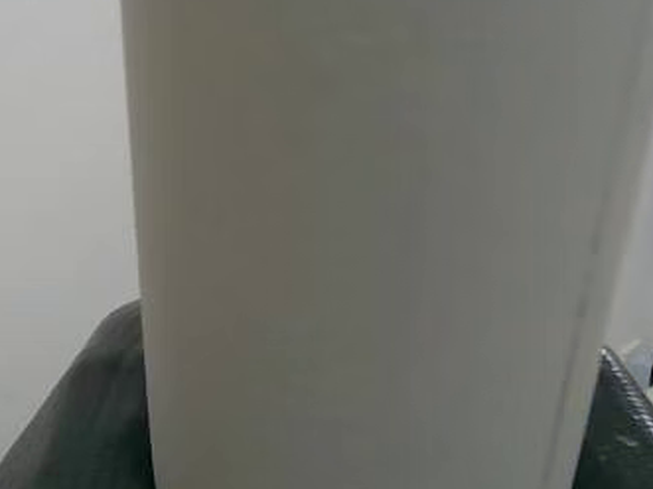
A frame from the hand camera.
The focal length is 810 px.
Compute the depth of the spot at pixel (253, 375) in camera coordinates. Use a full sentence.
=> The camera depth at the spot at pixel (253, 375) is 5.4 cm.
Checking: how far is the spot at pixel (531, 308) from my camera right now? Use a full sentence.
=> The image puts the spot at pixel (531, 308) at a depth of 5.5 cm.
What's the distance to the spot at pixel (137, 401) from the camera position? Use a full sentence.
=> The distance between the lens and the spot at pixel (137, 401) is 6.6 cm.
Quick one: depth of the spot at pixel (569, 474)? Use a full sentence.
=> The estimated depth of the spot at pixel (569, 474) from the camera is 6.1 cm.
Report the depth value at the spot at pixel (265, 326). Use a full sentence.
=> The depth of the spot at pixel (265, 326) is 5.3 cm.
